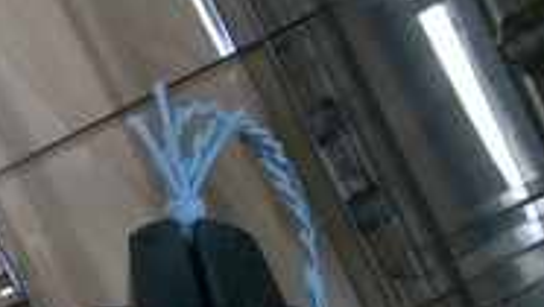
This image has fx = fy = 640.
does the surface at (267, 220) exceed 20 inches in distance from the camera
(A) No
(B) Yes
(A)
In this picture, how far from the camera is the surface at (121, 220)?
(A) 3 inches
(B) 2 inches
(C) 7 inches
(C)
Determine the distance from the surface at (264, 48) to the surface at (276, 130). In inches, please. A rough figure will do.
1 inch
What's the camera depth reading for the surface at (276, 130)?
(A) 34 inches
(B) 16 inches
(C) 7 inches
(C)
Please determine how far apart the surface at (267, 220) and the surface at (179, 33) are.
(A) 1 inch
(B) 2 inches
(B)
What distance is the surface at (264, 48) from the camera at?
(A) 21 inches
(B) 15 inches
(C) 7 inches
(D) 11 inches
(C)
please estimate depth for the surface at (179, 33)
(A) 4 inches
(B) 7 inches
(B)
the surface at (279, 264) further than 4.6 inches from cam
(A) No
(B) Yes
(B)
